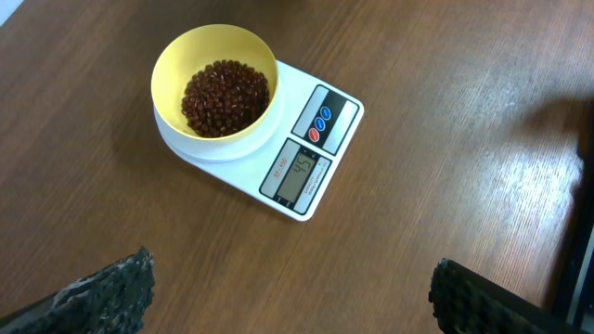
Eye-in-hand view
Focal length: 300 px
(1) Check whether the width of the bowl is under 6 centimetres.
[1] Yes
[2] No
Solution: [2] No
